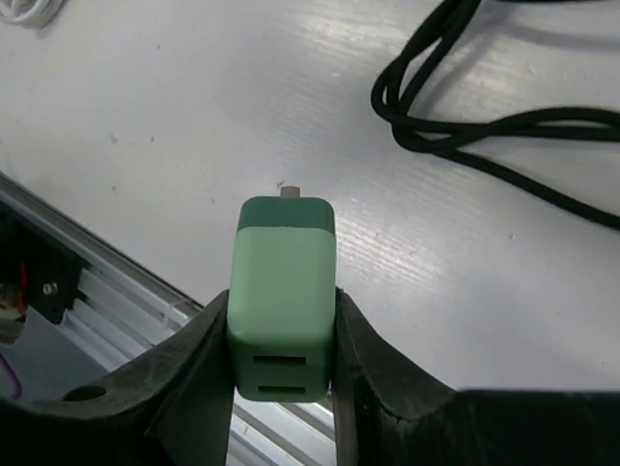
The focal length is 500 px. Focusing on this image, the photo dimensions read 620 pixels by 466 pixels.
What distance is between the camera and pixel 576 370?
0.26m

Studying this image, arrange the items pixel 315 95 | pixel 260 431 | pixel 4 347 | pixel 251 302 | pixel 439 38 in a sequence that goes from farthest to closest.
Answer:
pixel 4 347 > pixel 260 431 > pixel 315 95 > pixel 439 38 > pixel 251 302

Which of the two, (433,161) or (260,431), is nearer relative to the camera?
(433,161)

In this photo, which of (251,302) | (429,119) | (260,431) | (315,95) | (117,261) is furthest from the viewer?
(117,261)

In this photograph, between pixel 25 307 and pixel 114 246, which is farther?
pixel 25 307

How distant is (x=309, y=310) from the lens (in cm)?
11.7

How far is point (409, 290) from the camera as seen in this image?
0.29 metres

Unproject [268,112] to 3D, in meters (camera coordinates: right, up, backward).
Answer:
(-0.028, 0.081, -0.333)

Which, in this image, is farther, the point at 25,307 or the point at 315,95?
the point at 25,307

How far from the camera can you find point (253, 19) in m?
0.33

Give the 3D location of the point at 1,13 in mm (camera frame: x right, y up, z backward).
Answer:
(-266, 189, -421)

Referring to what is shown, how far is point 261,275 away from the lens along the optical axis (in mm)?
122

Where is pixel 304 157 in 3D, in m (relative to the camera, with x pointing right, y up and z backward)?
(-0.004, 0.049, -0.322)

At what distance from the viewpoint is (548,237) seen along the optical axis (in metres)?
0.26

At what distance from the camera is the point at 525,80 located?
0.26 metres

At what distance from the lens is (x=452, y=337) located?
285 millimetres

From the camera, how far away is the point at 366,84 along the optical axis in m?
0.30

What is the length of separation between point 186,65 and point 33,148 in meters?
0.20

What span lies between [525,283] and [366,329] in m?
0.18

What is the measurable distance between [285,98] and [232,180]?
69 mm

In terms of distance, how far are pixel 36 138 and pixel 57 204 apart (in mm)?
67

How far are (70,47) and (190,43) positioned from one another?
0.14 meters

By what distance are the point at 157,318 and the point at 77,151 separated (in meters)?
0.17
